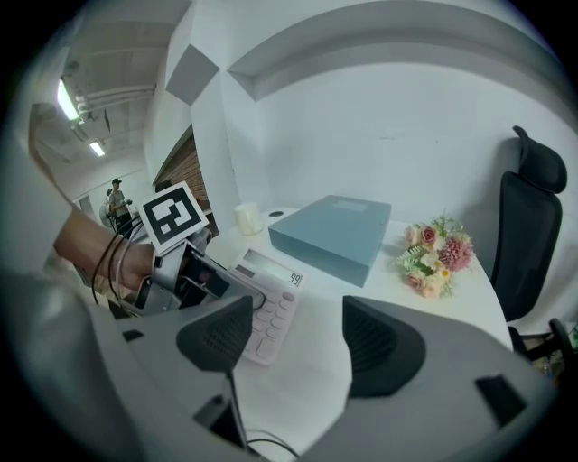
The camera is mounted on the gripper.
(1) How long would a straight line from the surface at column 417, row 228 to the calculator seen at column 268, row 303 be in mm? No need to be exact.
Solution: ~288 mm
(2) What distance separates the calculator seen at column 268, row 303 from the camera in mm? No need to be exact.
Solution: ~167 mm
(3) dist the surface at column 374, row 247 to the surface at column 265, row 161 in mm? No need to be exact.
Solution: ~674 mm
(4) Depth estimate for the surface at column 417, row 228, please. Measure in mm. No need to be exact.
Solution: ~205 mm
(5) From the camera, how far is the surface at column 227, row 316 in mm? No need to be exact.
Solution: ~62 mm
